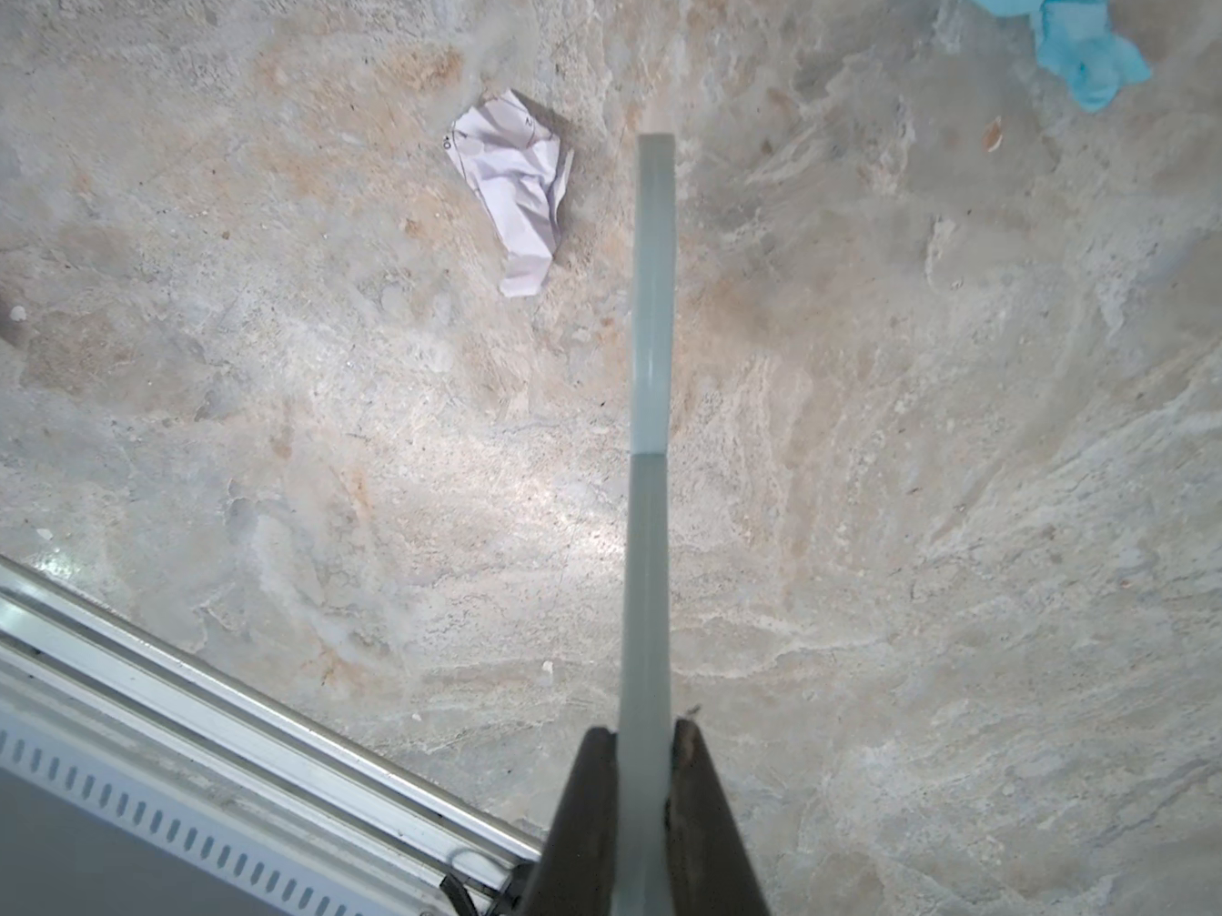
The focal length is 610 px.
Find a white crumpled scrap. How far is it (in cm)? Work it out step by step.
Location: (517, 188)
Edge pixels: (488, 98), (552, 261)
Apparent span = √((552 − 488)² + (261 − 98)²) = 175 px
Actual span ≈ 6.9 cm
Distance from the camera = focal length × actual span ÷ apparent span = 610 × 6.9 ÷ 175 = 24.1 cm
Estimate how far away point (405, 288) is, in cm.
27.7
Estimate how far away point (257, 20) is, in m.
0.252
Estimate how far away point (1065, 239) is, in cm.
24.9
